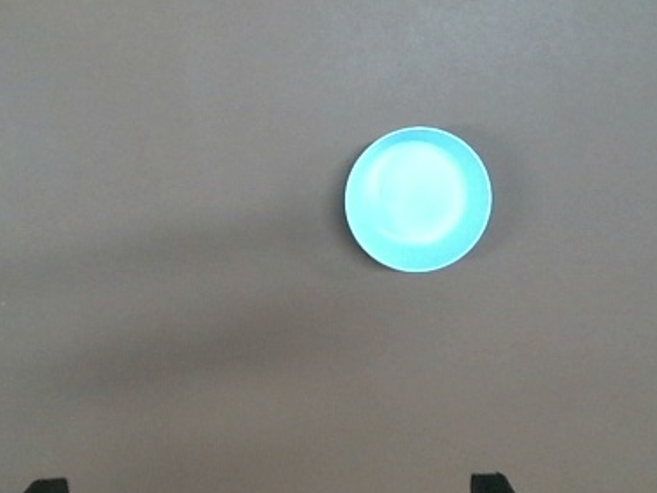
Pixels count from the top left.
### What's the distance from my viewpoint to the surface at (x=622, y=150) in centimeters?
58.0 centimeters.

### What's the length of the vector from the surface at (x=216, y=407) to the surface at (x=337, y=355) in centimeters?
12.6 centimeters.

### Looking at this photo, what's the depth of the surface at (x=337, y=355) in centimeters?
62.5 centimeters.

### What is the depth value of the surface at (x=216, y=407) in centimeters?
63.9 centimeters.

